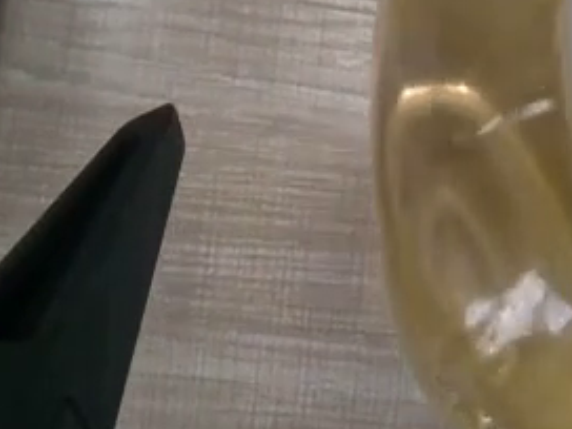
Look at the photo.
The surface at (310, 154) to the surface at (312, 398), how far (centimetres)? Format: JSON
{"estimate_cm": 6.8}
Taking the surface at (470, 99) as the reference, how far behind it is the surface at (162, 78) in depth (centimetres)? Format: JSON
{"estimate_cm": 2.6}
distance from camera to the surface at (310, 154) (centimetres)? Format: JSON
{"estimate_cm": 19.4}
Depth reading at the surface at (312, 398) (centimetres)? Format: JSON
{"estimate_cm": 19.7}
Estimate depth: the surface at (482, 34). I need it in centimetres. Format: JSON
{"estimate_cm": 16.8}
